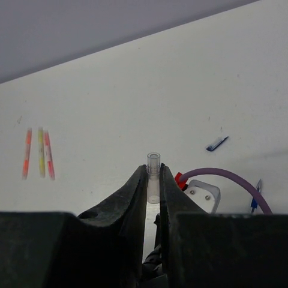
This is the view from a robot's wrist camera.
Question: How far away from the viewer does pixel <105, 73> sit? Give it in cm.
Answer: roughly 67.2 centimetres

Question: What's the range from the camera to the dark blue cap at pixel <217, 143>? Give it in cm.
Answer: roughly 47.0 centimetres

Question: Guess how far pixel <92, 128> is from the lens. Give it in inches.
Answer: roughly 24.3 inches

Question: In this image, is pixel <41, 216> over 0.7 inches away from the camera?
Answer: yes

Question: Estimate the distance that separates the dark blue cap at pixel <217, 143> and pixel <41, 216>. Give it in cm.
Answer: roughly 46.5 centimetres

